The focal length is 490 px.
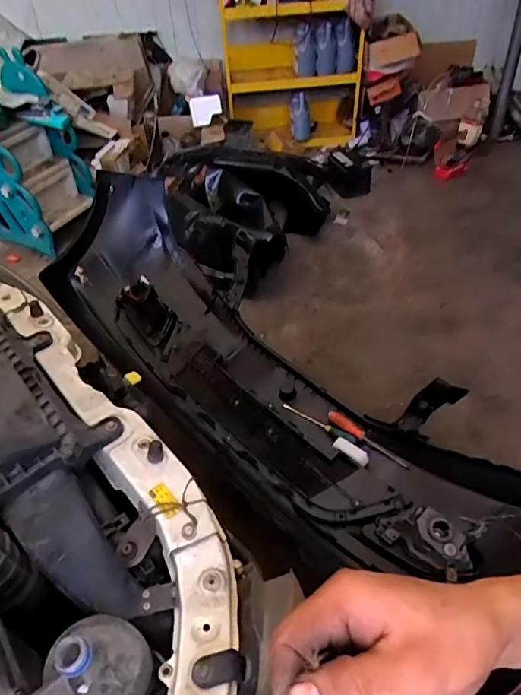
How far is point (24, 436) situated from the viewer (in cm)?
65.7

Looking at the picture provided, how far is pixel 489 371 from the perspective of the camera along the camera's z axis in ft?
6.25

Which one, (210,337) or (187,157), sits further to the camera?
(187,157)

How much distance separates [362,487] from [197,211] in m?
1.47

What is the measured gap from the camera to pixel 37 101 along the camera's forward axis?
228.0 centimetres

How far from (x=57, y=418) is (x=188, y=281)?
1168 mm

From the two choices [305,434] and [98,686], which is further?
[305,434]

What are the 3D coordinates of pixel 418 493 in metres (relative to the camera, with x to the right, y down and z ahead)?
(0.388, 0.358, 1.211)

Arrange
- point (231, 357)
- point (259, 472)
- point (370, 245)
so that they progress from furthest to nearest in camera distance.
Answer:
1. point (370, 245)
2. point (231, 357)
3. point (259, 472)

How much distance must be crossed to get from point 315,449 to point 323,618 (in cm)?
111.5

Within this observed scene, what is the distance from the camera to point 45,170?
8.233 feet

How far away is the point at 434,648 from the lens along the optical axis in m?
0.23

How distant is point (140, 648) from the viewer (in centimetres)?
53.5

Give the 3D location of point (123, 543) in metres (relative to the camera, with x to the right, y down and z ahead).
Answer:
(-0.186, 0.265, 0.671)

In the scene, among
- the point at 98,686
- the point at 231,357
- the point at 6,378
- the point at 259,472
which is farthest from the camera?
the point at 231,357

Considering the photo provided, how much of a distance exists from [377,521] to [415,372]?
892 millimetres

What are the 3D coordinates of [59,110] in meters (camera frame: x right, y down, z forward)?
(-0.958, -1.129, 2.361)

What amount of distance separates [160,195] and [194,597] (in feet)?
4.83

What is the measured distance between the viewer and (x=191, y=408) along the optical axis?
5.107 feet

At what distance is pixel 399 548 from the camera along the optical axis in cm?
108.1

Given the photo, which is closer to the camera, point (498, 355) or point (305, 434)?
point (305, 434)

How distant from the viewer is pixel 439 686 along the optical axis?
22.8cm

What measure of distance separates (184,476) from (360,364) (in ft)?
4.88
